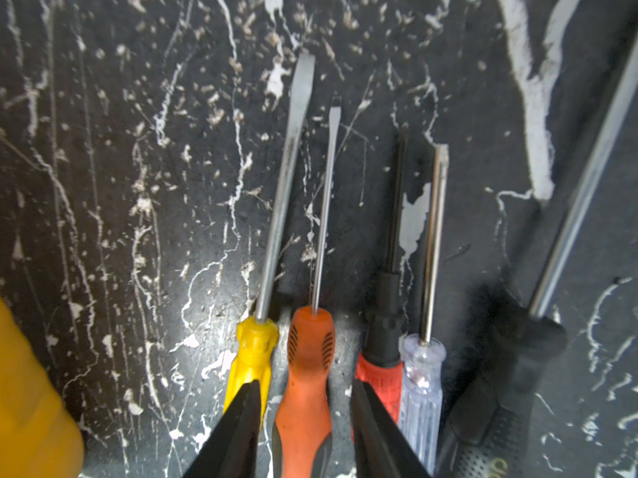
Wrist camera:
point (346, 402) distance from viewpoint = 13 cm
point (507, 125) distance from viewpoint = 10 cm
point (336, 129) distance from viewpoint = 10 cm
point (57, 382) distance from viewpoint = 13 cm
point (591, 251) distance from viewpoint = 11 cm
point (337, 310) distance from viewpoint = 12 cm
